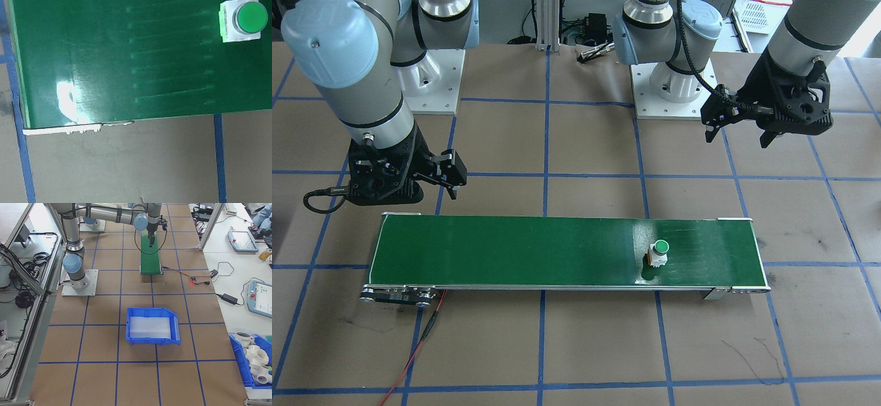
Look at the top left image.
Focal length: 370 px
Give me the depth of the button at (246, 19).
a: 35 cm
b: 123 cm
c: 65 cm
d: 19 cm

a

Measure the width of the button at (246, 19) from the image. A rough figure will do.

3 cm

